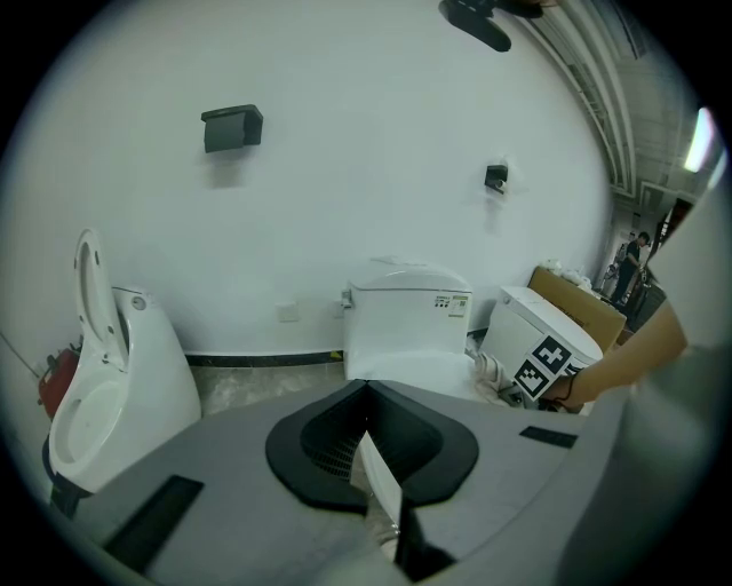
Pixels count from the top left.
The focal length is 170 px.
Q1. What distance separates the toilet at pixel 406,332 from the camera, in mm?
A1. 503

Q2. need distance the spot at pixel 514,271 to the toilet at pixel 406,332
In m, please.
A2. 1.167

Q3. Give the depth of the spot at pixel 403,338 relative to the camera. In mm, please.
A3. 505

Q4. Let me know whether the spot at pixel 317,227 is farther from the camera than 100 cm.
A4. No.

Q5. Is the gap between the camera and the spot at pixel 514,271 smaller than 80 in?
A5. Yes.

